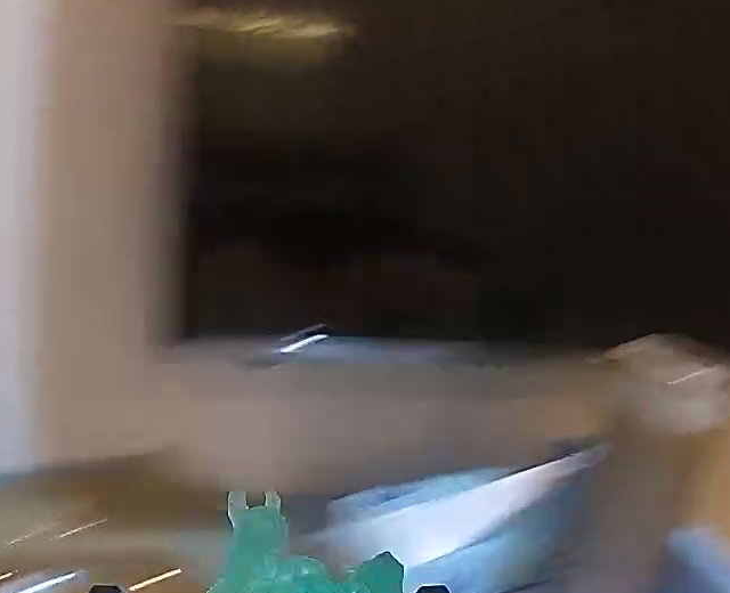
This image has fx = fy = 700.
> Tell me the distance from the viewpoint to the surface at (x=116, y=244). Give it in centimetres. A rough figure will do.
approximately 47 cm
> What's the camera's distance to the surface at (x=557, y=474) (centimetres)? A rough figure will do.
approximately 47 cm
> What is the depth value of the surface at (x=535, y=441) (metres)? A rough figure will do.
approximately 0.64 m
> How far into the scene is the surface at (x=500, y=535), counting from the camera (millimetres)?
approximately 451 mm
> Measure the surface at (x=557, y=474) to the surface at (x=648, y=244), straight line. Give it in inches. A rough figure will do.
approximately 7 in
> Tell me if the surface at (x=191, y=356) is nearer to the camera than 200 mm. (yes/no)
no
